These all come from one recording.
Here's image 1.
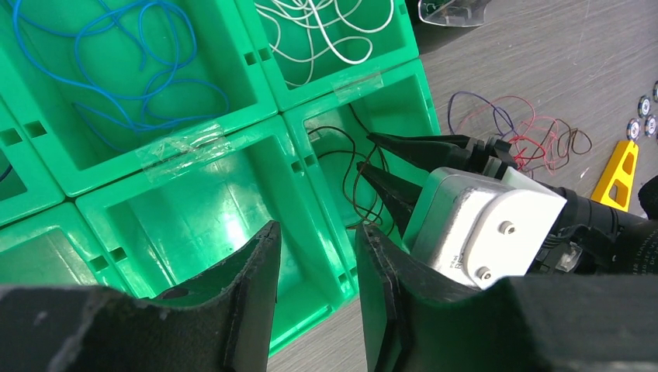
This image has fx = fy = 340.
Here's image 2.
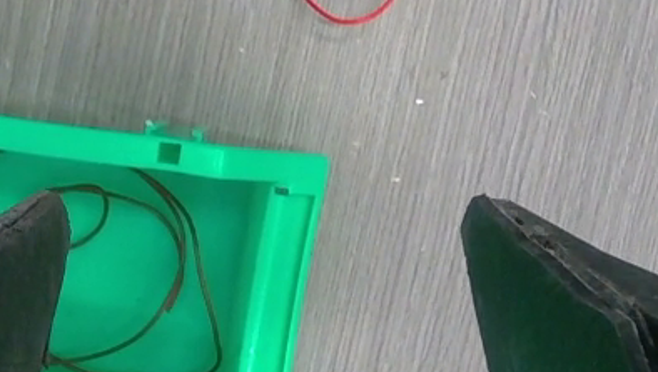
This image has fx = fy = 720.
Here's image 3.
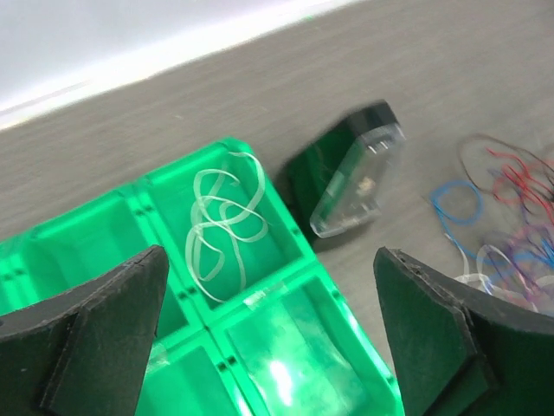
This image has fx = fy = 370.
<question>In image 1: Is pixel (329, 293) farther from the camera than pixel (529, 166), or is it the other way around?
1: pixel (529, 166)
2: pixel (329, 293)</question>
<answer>1: pixel (529, 166)</answer>
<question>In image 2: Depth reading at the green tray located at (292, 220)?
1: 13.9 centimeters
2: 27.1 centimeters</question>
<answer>2: 27.1 centimeters</answer>
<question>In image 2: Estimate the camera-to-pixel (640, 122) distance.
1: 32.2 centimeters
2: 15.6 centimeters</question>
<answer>1: 32.2 centimeters</answer>
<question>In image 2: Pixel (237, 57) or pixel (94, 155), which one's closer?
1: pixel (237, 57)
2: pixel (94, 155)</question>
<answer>2: pixel (94, 155)</answer>
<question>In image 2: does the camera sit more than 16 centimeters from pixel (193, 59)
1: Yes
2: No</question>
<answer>1: Yes</answer>
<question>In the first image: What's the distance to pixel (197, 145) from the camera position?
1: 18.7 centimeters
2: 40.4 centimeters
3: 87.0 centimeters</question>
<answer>1: 18.7 centimeters</answer>
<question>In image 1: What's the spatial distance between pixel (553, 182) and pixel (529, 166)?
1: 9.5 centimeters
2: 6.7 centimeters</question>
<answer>2: 6.7 centimeters</answer>
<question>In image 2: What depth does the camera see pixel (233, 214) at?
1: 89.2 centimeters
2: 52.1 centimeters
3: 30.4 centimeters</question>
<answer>3: 30.4 centimeters</answer>
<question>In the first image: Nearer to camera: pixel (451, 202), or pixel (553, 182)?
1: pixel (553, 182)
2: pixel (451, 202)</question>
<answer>2: pixel (451, 202)</answer>
